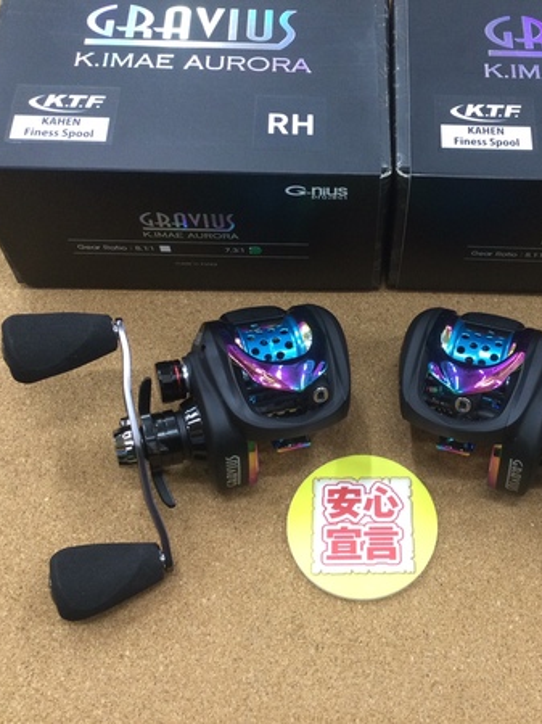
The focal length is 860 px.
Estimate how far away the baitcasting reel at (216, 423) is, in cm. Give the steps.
Edges: (1, 352), (349, 352)
Real size ≈ 13.0 cm
Size in the image = 349 - 1 = 348 px
Distance = focal length · real size / size in the image = 860 · 13.0 / 348 = 32.1 cm
